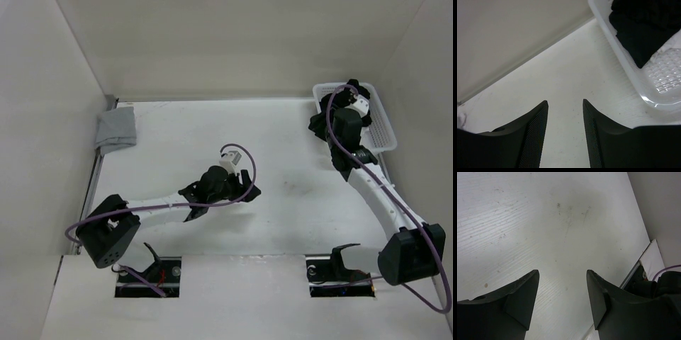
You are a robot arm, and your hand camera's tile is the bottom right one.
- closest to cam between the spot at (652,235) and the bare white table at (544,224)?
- the bare white table at (544,224)
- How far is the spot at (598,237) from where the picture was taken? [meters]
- 0.356 m
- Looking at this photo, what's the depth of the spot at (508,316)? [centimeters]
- 7.5 cm
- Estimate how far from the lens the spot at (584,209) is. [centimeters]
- 33.4 cm
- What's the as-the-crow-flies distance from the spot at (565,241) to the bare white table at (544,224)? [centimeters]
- 5.7 cm
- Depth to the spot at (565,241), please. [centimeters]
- 28.7 cm
